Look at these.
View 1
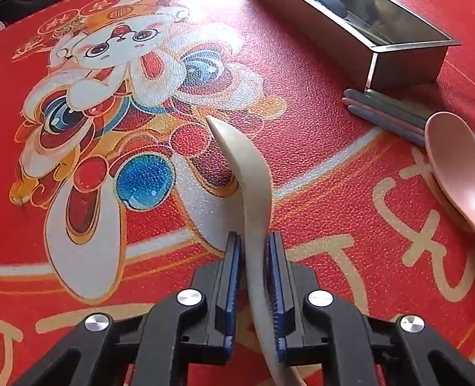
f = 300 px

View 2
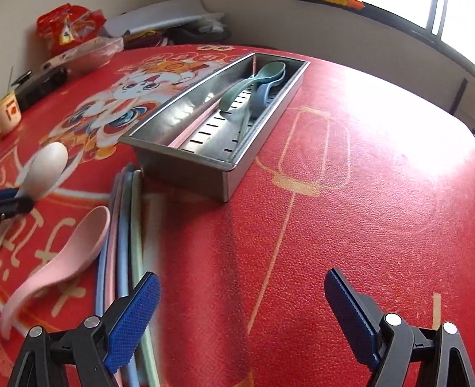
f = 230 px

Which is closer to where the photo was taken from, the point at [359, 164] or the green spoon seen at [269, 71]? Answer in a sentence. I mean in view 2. The point at [359, 164] is closer.
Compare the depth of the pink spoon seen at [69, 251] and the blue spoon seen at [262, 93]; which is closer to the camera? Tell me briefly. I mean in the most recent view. The pink spoon, it seems.
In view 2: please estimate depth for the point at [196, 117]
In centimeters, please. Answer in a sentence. The camera is 23.1cm from the point at [196, 117].
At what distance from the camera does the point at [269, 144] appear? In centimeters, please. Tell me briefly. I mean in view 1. Depth: 17.1cm.
